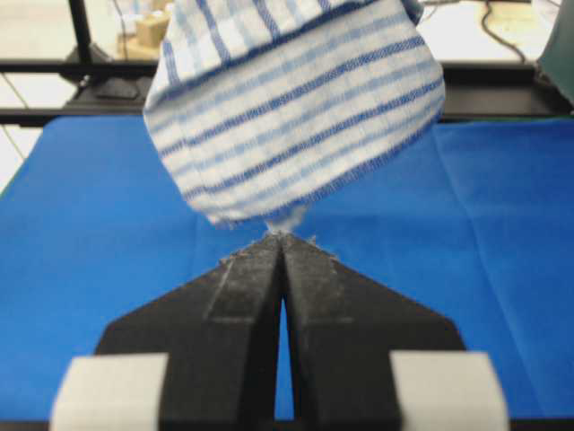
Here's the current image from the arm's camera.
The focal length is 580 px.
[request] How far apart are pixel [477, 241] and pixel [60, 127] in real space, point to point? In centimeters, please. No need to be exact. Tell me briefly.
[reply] The distance is about 53 centimeters.
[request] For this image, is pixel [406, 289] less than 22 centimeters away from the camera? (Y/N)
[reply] N.
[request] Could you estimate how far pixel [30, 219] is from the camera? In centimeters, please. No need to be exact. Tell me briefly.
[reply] Looks like 60 centimeters.
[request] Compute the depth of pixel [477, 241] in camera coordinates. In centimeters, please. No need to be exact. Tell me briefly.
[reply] 59 centimeters.
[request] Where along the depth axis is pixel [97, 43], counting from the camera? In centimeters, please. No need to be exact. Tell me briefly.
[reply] 90 centimeters or so.
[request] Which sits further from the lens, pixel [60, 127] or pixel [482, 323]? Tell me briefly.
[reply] It's pixel [60, 127].
